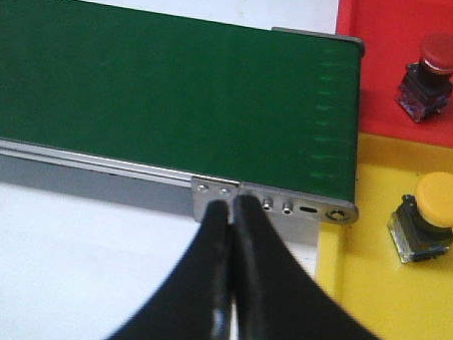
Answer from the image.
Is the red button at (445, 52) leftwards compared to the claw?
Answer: No
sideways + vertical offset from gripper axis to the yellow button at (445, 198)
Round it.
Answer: 0.13 metres right, 0.10 metres down
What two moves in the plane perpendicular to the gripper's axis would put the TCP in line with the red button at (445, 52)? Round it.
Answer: 0.17 metres right, 0.03 metres down
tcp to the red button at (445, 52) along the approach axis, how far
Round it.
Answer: 0.29 metres
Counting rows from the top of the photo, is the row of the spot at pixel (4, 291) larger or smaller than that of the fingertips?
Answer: Larger
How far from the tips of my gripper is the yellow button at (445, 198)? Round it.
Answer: 0.24 metres
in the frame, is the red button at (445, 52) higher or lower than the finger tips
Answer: Higher
